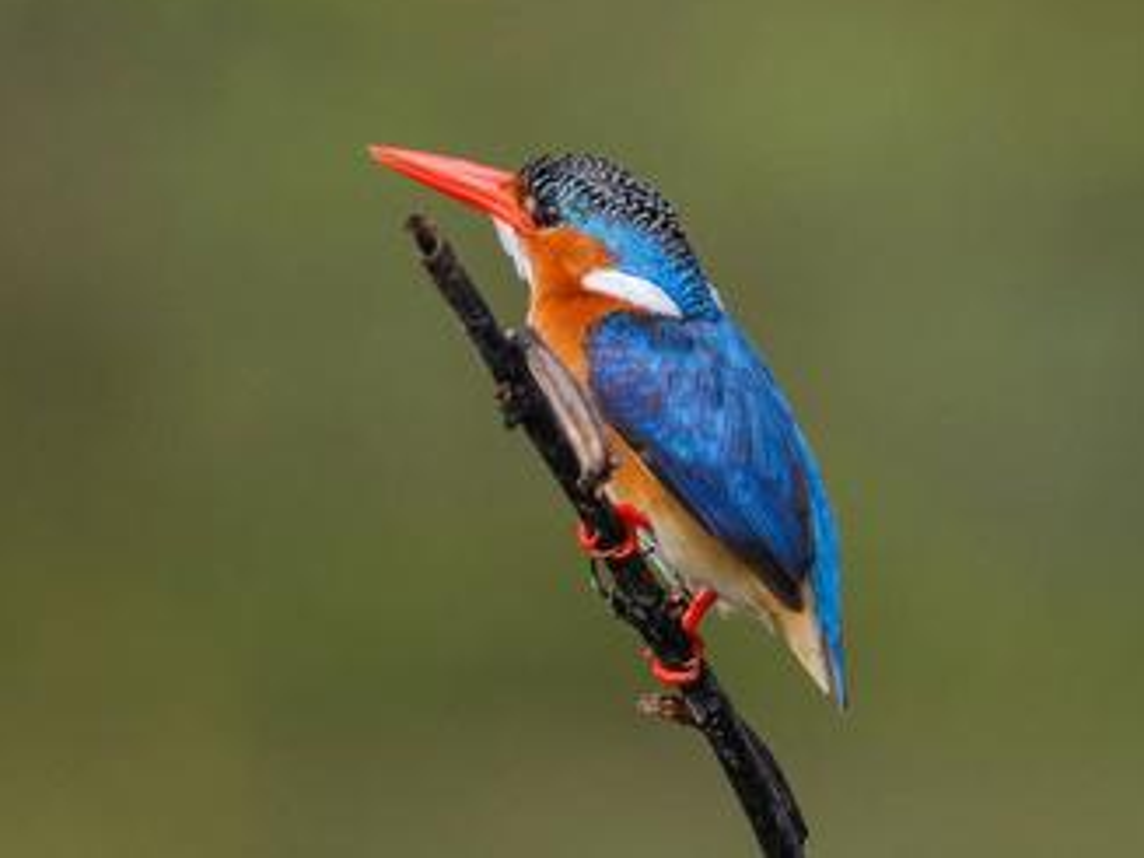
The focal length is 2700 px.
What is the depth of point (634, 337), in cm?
43.3
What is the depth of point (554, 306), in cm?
45.2
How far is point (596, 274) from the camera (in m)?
0.446
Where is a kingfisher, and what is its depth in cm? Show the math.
Location: (666, 393)
Edge pixels: (526, 169), (841, 709)
Size in pixels = sqrt((841 - 526)**2 + (709 - 169)**2) = 625 px
True size ~ 9.9 cm
Depth = focal length * true size / size in pixels = 2700 * 9.9 / 625 = 42.8 cm
